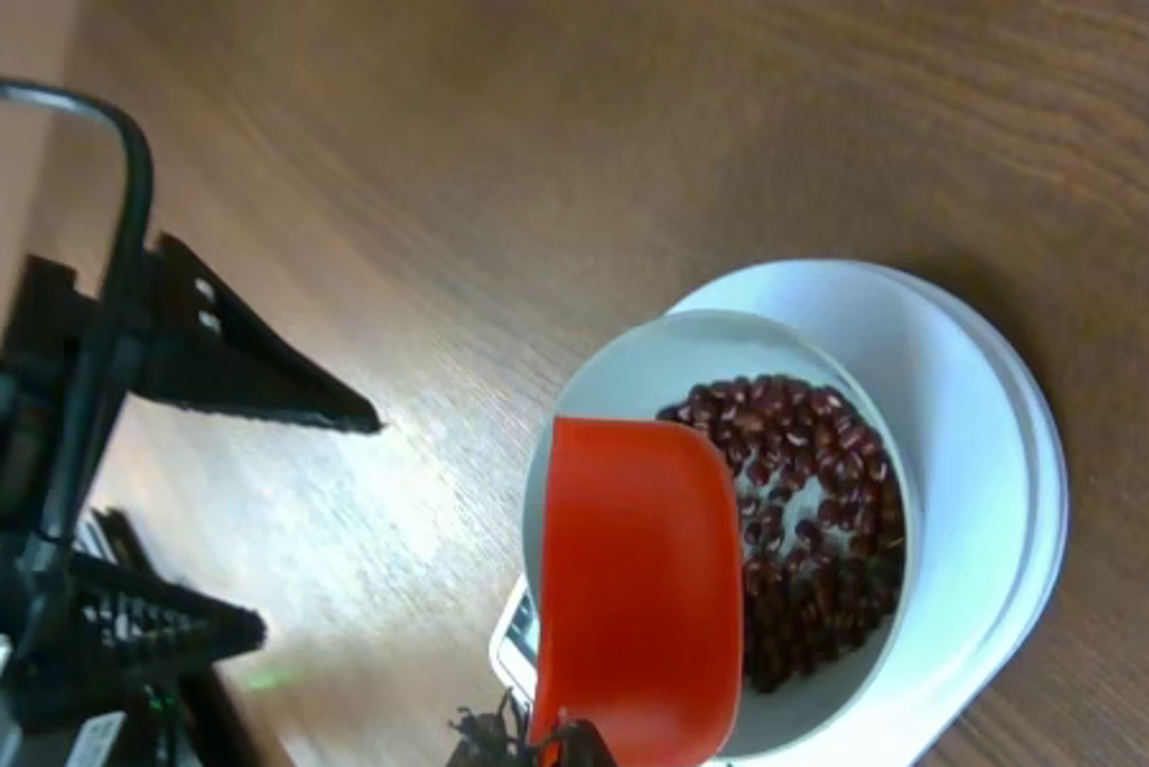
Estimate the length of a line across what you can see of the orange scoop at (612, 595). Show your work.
Physical size ≈ 2.8 cm
Endpoints: (542, 591), (740, 603)
Apparent size = √((740 − 542)² + (603 − 591)²) = 198 px
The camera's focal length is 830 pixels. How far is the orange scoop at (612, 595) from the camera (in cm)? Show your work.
Distance = focal length × physical size ÷ apparent size = 830 × 2.8 ÷ 198 = 11.7 cm
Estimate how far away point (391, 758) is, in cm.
43.9
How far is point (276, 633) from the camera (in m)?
0.515
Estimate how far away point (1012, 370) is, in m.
0.227
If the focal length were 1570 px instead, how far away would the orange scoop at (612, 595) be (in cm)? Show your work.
Distance = focal length × physical size ÷ apparent size = 1570 × 2.8 ÷ 198 = 22.2 cm
